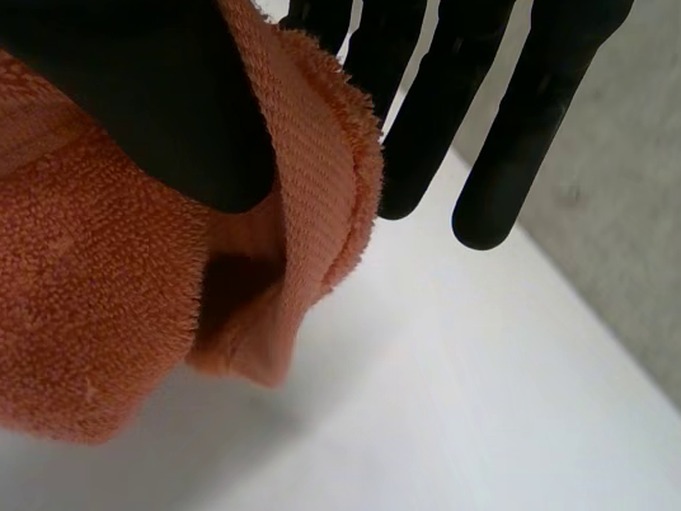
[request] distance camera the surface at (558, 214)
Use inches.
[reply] 24.0 inches
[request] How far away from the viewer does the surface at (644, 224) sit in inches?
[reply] 21.8 inches
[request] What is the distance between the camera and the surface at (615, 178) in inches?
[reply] 21.9 inches
